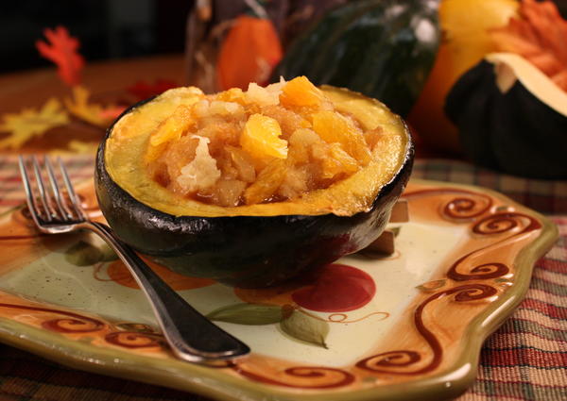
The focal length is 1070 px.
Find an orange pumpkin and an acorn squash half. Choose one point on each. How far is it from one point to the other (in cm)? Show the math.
Orange pumpkin: pixel (248, 53), depth ≈ 89.8 cm
Acorn squash half: pixel (251, 225), depth ≈ 43.5 cm
Offset in the image plane ≈ 13.5 cm
Depth offset = 89.8 − 43.5 = 46.3 cm
Straight-line distance = √(offset in the image plane² + depth offset²) = √(13.5² + 46.3²) = 48.2 cm
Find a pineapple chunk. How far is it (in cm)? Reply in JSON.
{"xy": [198, 170], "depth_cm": 45.2}
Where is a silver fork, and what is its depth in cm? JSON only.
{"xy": [159, 293], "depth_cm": 44.2}
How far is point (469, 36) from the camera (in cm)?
76.4
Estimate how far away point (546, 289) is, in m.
0.518
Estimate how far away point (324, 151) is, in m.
0.460
